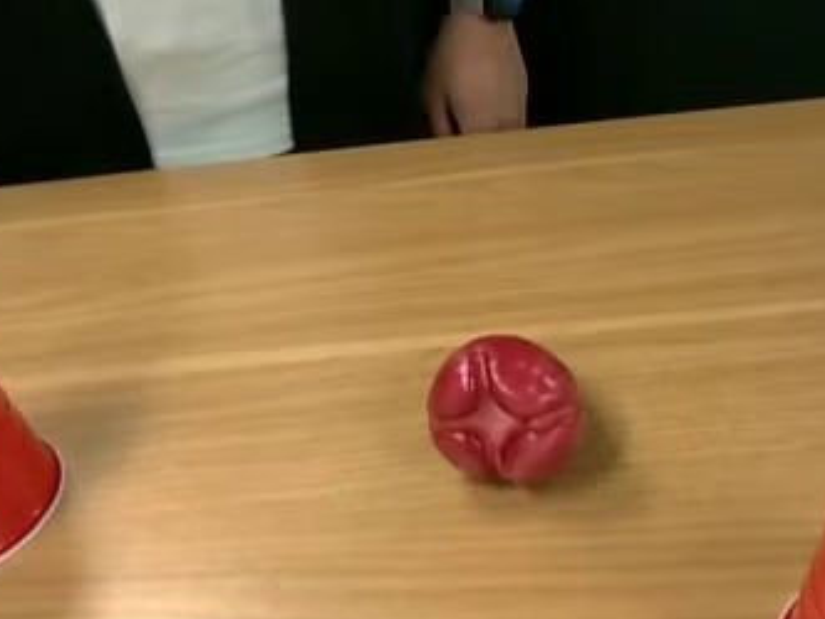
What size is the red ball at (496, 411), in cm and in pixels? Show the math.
Physical span ≈ 6.2 cm
Edge pixels: (429, 411), (583, 411)
Apparent span = 583 - 429 = 154 px
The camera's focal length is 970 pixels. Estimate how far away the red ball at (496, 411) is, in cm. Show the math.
Distance from the camera = focal length · physical span / apparent span = 970 · 6.2 / 154 = 39.1 cm
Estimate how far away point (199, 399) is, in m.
0.478
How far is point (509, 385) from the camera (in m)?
0.381
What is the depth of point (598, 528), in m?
0.380
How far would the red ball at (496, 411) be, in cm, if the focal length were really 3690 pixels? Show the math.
Distance from the camera = focal length · physical span / apparent span = 3690 · 6.2 / 154 = 148.6 cm
